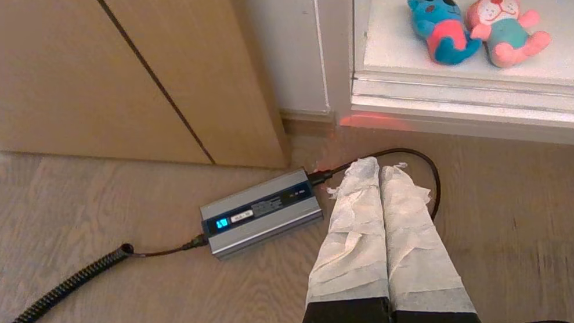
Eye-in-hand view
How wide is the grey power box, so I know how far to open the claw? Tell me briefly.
For the grey power box, the width is 10.7 cm.
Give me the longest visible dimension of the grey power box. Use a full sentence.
Measured along its longest side, the grey power box is about 21.7 cm.
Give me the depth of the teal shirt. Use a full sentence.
The photo places the teal shirt at a depth of 76.8 cm.
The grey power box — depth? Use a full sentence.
Seen from the camera, the grey power box lies at a depth of 72.6 cm.
